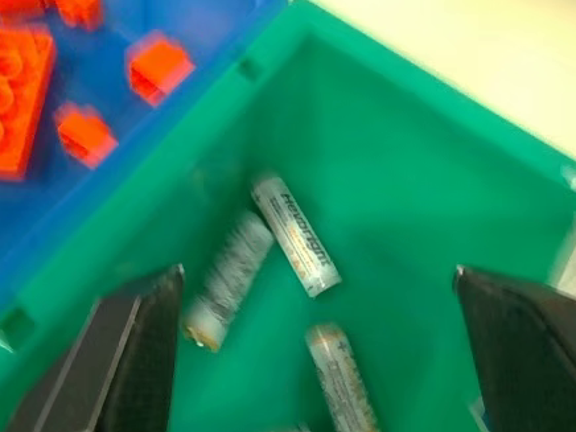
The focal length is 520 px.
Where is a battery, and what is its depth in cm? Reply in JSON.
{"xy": [312, 263], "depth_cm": 19.9}
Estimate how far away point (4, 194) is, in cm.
19.7
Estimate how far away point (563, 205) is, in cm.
14.4
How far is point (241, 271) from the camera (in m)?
0.200
